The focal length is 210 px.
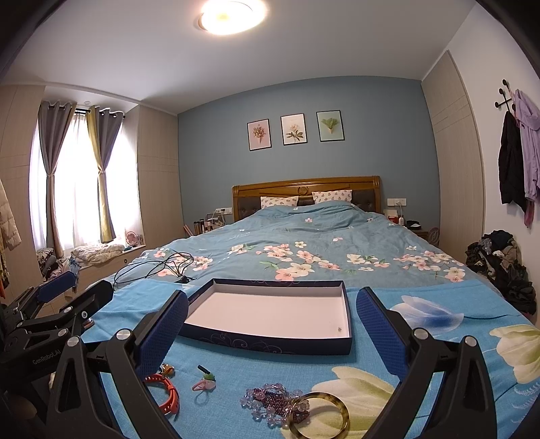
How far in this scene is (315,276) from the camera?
2.154 ft

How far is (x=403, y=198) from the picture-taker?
2075 mm

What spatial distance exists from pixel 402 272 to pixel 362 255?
283 mm

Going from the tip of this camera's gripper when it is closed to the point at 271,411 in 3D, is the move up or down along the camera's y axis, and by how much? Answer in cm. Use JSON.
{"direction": "down", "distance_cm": 15.1}

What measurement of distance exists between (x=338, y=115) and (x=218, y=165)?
5.554 feet

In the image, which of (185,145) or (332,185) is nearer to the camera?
(332,185)

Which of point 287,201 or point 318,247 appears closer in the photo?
point 318,247

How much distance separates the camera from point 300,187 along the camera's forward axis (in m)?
2.34

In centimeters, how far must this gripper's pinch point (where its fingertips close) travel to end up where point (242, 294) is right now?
33.8

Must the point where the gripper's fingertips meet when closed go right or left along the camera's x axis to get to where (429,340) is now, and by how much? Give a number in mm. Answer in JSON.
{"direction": "right", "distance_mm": 60}

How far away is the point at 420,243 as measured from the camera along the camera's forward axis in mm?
924

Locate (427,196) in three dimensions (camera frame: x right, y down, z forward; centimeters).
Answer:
(189.4, -45.3, 196.9)

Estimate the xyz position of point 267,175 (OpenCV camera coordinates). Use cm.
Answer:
(-4.6, -73.1, 250.7)

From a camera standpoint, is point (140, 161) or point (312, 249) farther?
point (140, 161)

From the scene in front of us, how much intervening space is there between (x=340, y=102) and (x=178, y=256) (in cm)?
240.7

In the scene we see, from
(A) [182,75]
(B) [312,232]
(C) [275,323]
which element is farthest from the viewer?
(A) [182,75]

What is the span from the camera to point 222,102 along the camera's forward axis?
8.116ft

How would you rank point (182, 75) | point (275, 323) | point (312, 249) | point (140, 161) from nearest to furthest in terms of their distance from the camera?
point (275, 323) → point (312, 249) → point (182, 75) → point (140, 161)

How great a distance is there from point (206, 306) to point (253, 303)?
0.328ft

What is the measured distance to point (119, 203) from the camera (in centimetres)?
218.9

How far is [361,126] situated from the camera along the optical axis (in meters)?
2.05

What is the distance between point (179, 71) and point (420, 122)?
2.89m

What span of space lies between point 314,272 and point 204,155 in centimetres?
262.4

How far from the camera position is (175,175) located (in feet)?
9.17

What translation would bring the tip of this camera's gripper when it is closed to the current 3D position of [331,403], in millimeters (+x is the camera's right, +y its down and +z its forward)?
(64, 146, 32)

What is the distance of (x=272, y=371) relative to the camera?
22.4 centimetres

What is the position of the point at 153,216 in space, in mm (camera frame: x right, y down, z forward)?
(-1552, -234, 2417)
